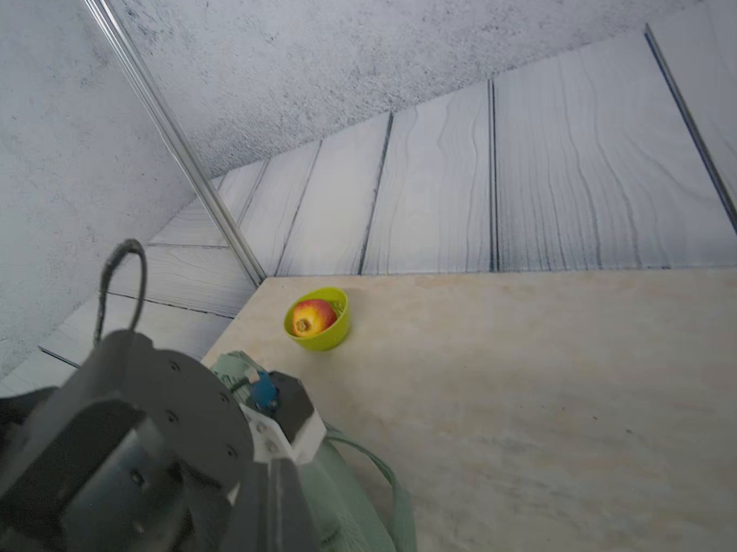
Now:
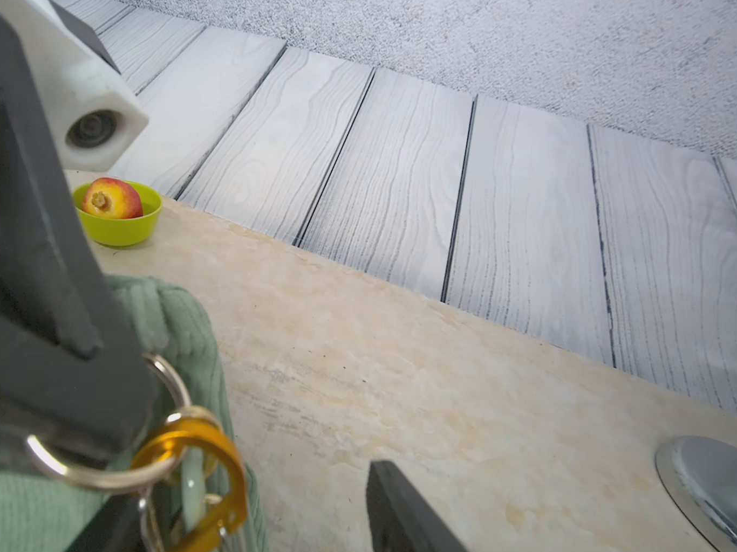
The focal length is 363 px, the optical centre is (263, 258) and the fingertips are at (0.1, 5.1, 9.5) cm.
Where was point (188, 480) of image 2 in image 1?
out of view
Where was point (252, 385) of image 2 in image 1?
[484, 463]
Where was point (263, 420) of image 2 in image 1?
[506, 502]
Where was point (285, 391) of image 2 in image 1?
[524, 464]
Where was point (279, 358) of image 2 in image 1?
[507, 423]
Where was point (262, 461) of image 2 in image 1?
[516, 549]
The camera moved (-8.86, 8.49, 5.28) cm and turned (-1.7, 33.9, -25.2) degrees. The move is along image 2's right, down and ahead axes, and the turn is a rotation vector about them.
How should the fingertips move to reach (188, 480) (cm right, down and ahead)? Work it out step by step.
Same point in image 1: out of view, so can't triangulate
Depth ≈ 8.0 cm
Right of the camera ≈ -1.6 cm
Down from the camera ≈ 4.6 cm
From the fingertips = (right, down, depth) - fingertips = (-1.6, 4.6, 8.0) - (0.1, 5.1, 9.5) = (-1.7, -0.5, -1.5) cm
Between the fingers? maybe
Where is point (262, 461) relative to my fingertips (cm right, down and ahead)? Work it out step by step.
Same point in image 1: (516, 549)
Lens distortion: small, but non-square pixels can throw off triangulation
Depth ≈ 27.3 cm
Right of the camera ≈ -0.1 cm
Down from the camera ≈ 14.2 cm
From the fingertips = (right, down, depth) - fingertips = (-0.1, 14.2, 27.3) - (0.1, 5.1, 9.5) = (-0.2, 9.1, 17.8) cm
Between the fingers? no
